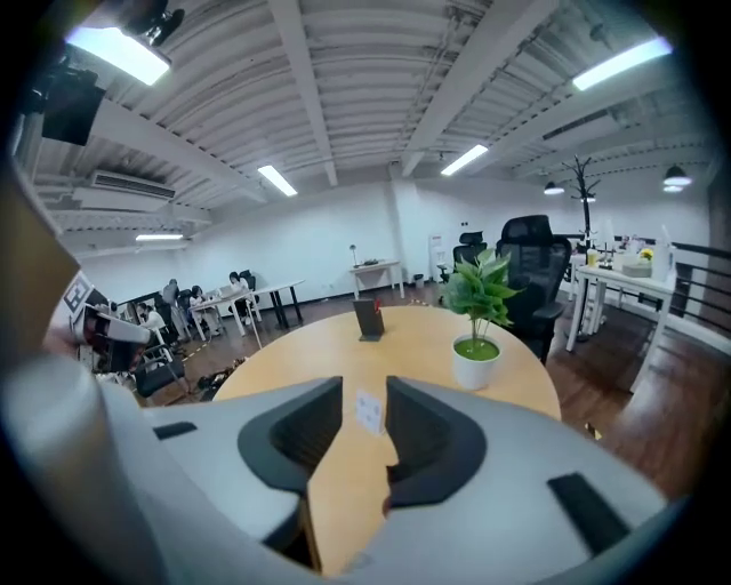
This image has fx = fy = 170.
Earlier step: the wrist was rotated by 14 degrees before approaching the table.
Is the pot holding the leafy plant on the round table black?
No
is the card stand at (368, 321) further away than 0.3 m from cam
Yes.
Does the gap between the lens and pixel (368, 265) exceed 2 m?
Yes.
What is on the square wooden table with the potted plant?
The table is round rather than square, and it has a small dark stand on it as well as the plant.
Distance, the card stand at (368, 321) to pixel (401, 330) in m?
~0.14 m.
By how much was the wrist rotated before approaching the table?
14 degrees
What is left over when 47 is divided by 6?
5
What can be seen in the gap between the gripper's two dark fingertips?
A small whitish card-like item
